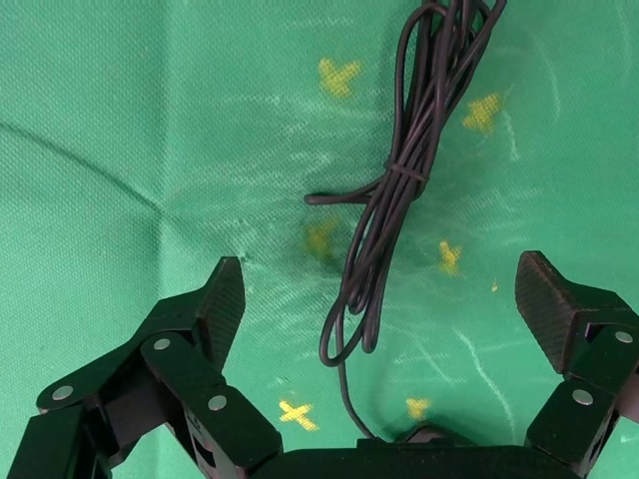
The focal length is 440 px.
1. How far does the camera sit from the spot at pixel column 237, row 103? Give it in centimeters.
15.3
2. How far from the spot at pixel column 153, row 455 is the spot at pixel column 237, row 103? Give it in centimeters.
16.0
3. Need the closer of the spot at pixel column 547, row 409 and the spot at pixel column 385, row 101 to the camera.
spot at pixel column 547, row 409
